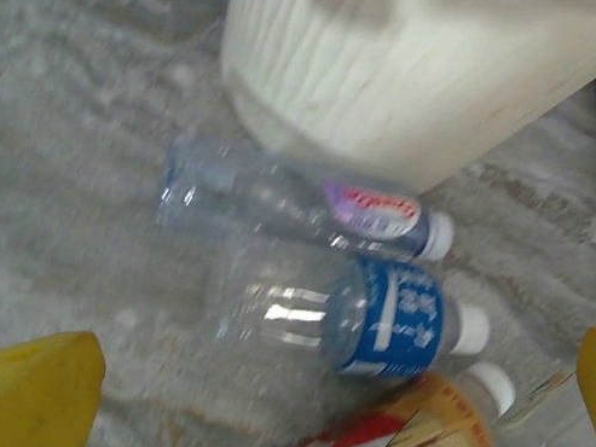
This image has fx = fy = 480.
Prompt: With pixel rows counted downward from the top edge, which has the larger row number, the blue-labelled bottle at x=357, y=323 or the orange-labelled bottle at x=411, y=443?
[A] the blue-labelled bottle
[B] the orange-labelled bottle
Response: B

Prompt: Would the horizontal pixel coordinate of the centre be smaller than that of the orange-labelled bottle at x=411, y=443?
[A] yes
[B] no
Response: A

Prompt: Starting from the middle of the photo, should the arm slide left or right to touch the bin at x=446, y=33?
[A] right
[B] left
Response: A

